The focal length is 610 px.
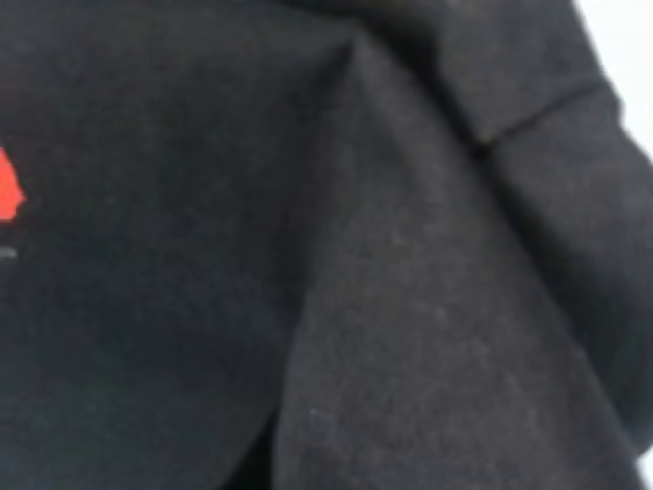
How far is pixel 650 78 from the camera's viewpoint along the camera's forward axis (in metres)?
0.108
